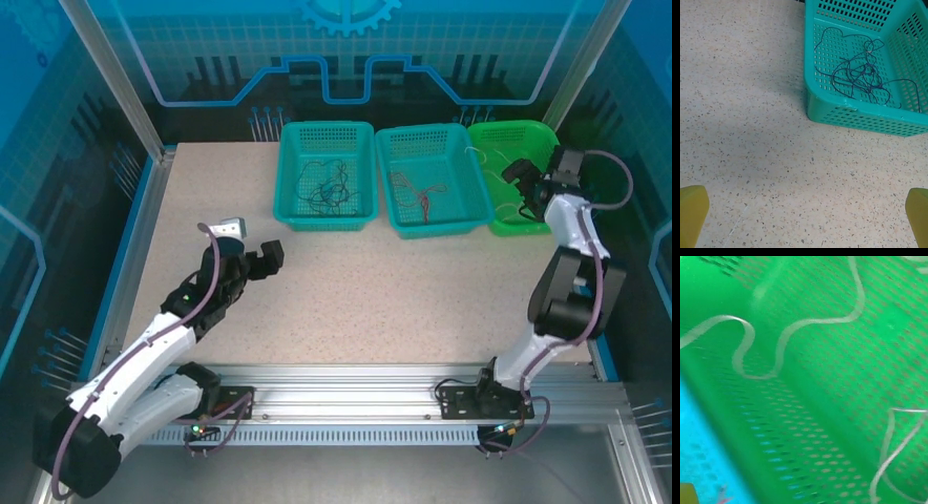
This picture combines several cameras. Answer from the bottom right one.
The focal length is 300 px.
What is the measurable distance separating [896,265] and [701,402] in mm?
194

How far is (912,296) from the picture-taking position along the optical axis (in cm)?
24.6

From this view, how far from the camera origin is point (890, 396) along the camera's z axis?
9.63 inches

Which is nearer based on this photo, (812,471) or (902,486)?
(812,471)

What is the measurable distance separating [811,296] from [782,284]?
0.140 feet

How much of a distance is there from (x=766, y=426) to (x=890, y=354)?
0.385ft

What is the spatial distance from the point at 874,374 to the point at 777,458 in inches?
4.37

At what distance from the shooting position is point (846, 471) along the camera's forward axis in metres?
0.225

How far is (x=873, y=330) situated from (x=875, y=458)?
0.361 feet

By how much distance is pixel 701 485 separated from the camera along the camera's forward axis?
0.350 metres

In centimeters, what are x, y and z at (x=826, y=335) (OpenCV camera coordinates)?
(2.2, -4.3, 29.2)

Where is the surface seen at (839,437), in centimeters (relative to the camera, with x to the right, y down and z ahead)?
(3.0, 4.9, 25.7)

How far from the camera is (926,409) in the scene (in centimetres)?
22.5

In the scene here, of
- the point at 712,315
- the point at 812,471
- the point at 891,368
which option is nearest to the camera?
the point at 812,471

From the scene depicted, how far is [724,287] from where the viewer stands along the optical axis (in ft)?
1.088

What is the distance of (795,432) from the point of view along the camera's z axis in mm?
233

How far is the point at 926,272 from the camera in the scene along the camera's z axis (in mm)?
242

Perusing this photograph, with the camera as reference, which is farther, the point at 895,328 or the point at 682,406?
the point at 895,328

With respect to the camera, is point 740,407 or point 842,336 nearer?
point 740,407

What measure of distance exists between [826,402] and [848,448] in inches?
1.91

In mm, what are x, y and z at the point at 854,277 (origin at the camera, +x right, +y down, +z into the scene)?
(47, -97, 283)

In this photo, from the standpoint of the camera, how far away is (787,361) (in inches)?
12.19

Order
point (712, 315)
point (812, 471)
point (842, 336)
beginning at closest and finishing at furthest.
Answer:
point (812, 471) → point (842, 336) → point (712, 315)
